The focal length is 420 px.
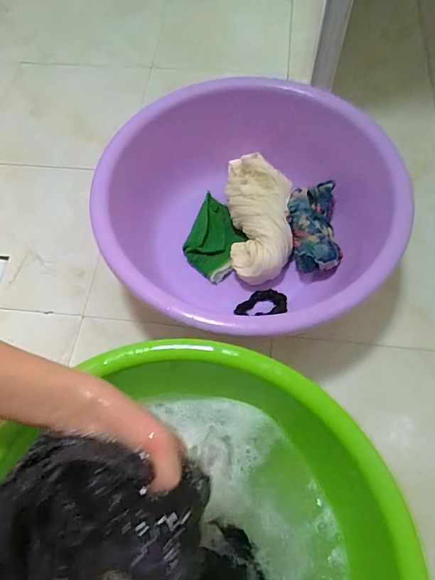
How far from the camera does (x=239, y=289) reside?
0.68 meters

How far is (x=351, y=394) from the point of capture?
59.2cm

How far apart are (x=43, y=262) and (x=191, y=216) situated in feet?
0.88

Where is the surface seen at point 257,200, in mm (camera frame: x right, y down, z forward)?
(63, -141, 667)

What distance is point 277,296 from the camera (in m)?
0.66

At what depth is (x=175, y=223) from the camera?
76.1 cm

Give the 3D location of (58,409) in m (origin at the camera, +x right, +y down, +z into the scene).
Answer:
(-0.135, 0.102, 0.360)

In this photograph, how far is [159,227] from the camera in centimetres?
75.7

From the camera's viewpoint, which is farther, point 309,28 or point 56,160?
point 309,28

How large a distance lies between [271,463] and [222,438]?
6.5 centimetres

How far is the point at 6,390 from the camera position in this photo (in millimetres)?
348

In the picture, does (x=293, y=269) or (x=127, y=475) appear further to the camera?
(x=293, y=269)

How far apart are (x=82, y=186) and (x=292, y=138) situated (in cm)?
39.0

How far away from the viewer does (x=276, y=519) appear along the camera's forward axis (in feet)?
1.59

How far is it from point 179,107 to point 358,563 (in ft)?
2.15

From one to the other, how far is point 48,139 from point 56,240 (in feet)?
0.84

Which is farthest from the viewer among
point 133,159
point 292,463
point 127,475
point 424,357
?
point 133,159

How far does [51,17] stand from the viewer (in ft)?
3.12

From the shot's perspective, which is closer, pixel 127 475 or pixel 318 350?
pixel 127 475

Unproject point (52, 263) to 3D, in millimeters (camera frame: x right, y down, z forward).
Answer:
(-276, -45, 710)

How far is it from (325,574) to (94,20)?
111.0 centimetres

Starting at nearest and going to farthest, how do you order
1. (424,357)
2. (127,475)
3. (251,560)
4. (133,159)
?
1. (127,475)
2. (251,560)
3. (424,357)
4. (133,159)

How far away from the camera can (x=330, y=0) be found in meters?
0.68
